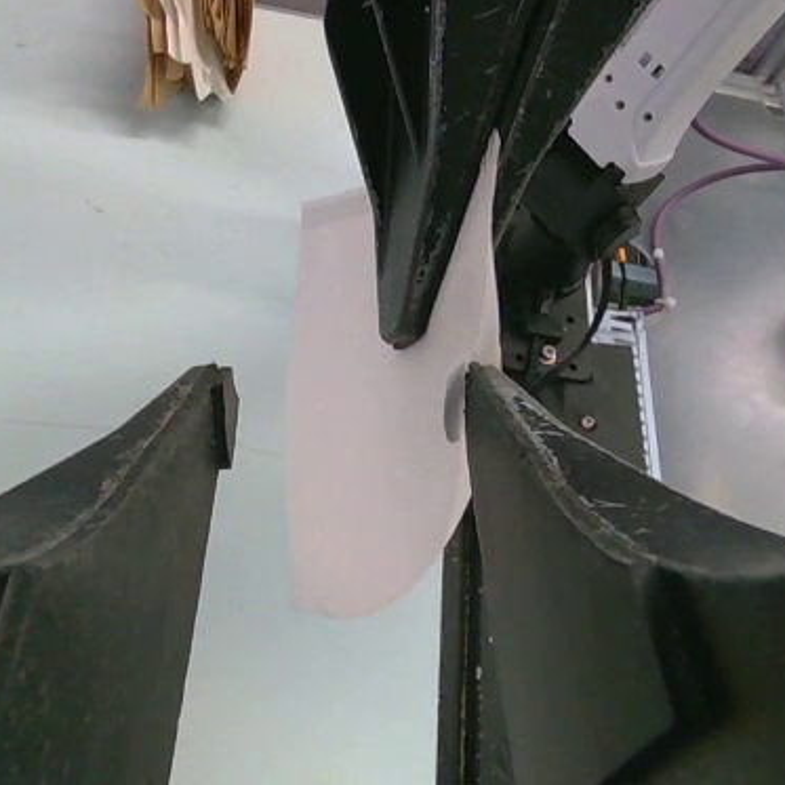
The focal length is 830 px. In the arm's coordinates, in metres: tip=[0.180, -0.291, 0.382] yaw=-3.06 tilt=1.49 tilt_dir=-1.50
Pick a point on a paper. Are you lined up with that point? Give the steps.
Paper: at (379, 485)
Going straight down, the gripper lands at: (306, 507)
Offset right in the image: about 0.014 m
Offset up in the image: about -0.001 m
Image right, in the arm's axes = (cos(yaw), sin(yaw)) = (cos(-3.06), sin(-3.06)) = (-0.997, -0.082)
Image up, in the arm's axes = (-sin(yaw), cos(yaw)) = (0.082, -0.997)
Move = offset right * image right + offset up * image up = 0.014 * (-0.997, -0.082) + (-0.001) * (0.082, -0.997) = (-0.014, 0.000) m
New position = tip + move = (0.180, -0.291) + (-0.014, 0.000) = (0.166, -0.291) m
Length of the move = sqrt((-0.014)^2 + 0.000^2) = 0.014 m
Lined up (within 0.02 m)? 0.014 < 0.02, so yes
